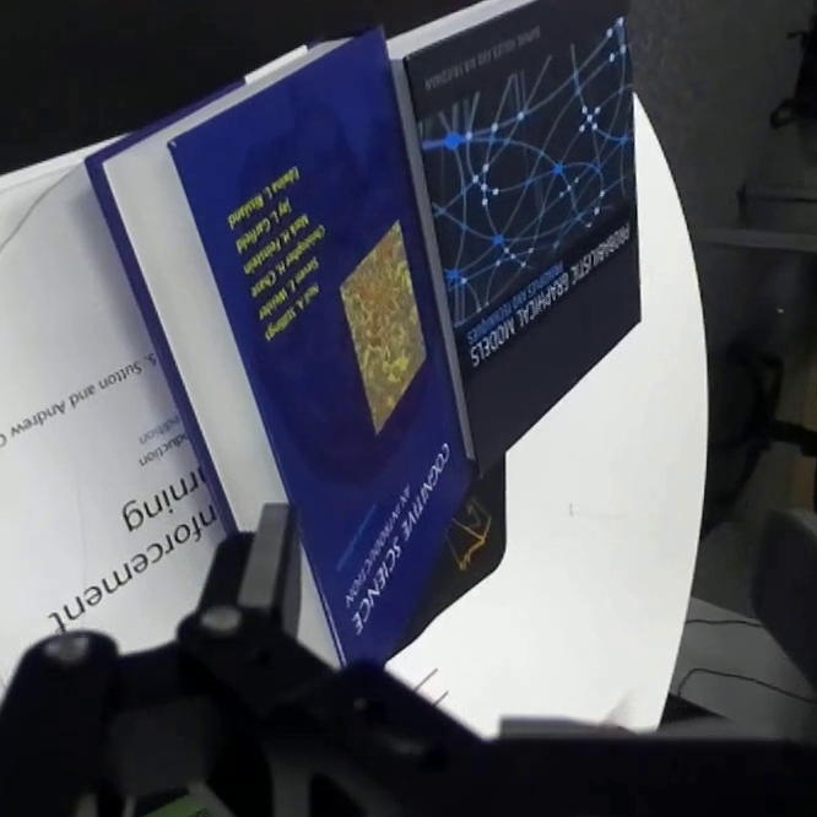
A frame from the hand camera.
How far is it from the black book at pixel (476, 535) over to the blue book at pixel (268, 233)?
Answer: 35.5 centimeters
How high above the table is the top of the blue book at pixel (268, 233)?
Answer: 9.6 centimeters
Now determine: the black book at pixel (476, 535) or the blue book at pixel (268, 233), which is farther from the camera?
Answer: The black book
